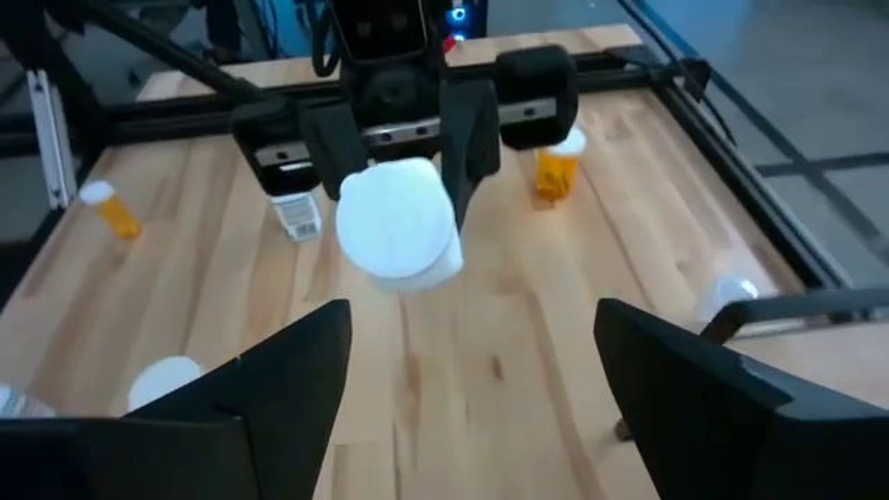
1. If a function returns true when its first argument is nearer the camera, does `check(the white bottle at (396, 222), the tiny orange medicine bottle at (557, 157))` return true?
yes
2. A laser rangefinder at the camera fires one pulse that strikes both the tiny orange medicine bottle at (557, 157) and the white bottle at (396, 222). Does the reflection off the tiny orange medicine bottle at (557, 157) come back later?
yes
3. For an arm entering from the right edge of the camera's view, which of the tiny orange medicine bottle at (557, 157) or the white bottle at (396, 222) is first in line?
the tiny orange medicine bottle
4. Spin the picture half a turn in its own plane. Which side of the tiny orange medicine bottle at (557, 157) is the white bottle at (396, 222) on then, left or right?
right
